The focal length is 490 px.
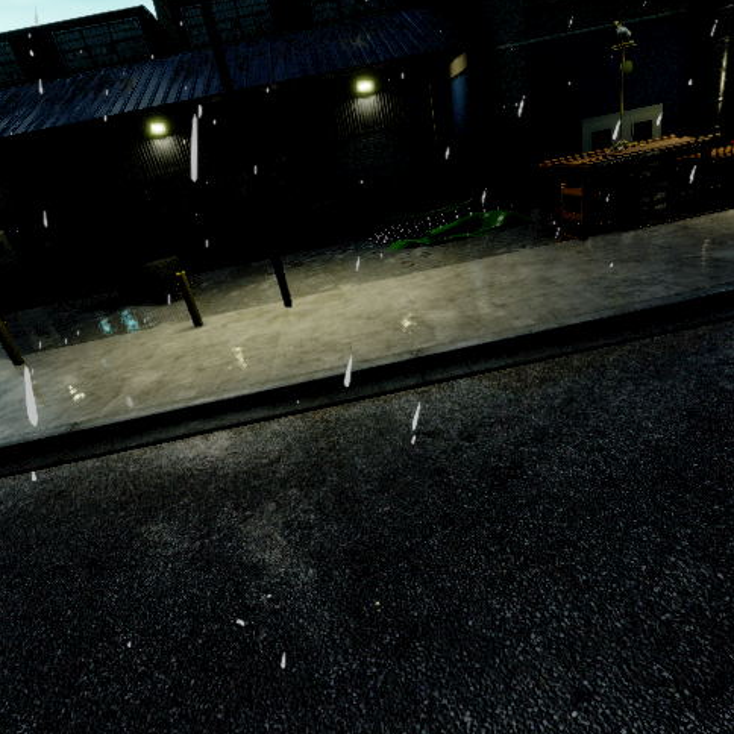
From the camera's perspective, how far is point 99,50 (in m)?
24.9

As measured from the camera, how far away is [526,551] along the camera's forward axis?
142 inches

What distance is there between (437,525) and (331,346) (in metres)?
4.54

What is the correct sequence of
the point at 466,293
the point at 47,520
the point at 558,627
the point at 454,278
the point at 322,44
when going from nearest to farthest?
the point at 558,627 → the point at 47,520 → the point at 466,293 → the point at 454,278 → the point at 322,44

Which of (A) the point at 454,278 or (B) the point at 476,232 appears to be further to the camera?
(B) the point at 476,232

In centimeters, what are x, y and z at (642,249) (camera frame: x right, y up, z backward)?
(561, 234, -986)

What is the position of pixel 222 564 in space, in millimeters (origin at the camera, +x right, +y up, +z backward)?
(-1256, -1743, -4158)

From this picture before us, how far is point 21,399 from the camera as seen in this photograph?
8743 mm

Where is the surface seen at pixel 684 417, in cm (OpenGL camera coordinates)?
(323, -53, -477)

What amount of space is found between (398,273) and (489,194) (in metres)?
10.2

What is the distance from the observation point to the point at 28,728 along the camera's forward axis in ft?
10.1

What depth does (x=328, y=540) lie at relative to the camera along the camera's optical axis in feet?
13.7

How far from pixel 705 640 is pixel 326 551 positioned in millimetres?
2725

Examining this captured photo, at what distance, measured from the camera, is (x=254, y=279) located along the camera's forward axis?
52.8ft

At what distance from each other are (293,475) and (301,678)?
7.91 feet

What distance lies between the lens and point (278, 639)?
10.9 ft

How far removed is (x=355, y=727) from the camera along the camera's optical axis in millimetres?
2656

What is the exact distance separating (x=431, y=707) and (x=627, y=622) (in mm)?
1348

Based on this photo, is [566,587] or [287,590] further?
[287,590]

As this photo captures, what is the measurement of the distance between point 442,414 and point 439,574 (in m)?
2.49

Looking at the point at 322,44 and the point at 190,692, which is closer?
the point at 190,692

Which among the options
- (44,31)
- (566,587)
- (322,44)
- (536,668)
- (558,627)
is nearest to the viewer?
(536,668)

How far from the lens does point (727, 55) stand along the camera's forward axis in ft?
53.0
